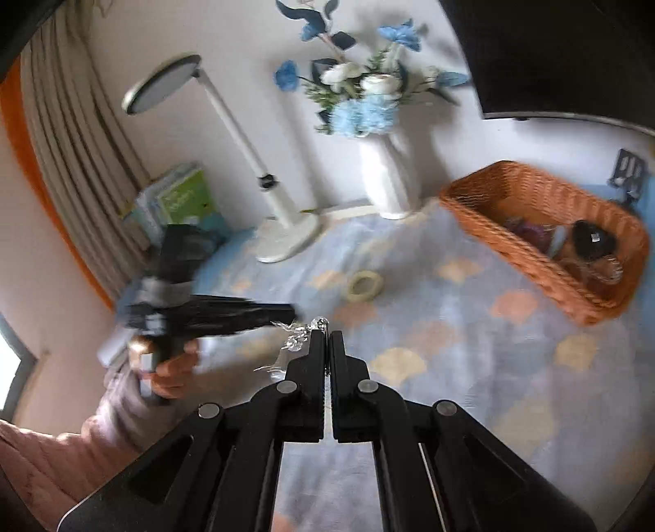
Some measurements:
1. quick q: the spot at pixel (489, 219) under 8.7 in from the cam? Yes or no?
No
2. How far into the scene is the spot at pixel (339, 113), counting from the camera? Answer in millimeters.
It's roughly 318 mm from the lens.
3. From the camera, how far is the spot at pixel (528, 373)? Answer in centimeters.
Looks like 15.7 cm.
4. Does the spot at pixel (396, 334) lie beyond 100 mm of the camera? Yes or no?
Yes
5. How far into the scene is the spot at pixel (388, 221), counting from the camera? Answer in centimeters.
Depth: 43.9 cm.
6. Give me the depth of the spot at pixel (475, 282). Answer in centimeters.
Looks like 26.2 cm.
